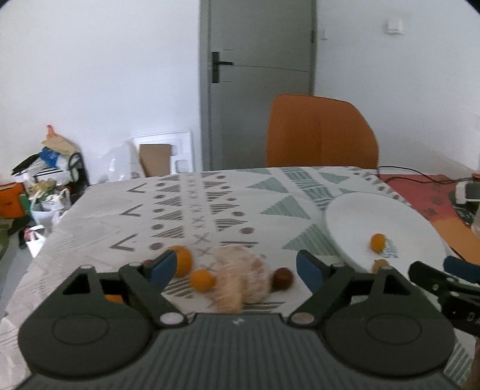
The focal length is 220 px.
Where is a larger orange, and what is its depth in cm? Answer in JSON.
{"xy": [184, 260], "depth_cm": 24.1}
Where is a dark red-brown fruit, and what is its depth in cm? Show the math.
Location: (283, 278)
Edge pixels: (271, 279), (294, 278)
Span in the image = sqrt((294 - 271)**2 + (279 - 278)**2) = 23 px
Real span ~ 2.5 cm
Distance from the camera = focal length * real span / span in the image = 220 * 2.5 / 23 = 23.9 cm
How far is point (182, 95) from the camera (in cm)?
145.6
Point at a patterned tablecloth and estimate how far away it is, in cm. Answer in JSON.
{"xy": [180, 210], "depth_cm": 36.5}
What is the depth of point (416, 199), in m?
0.42
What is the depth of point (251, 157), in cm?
177.3
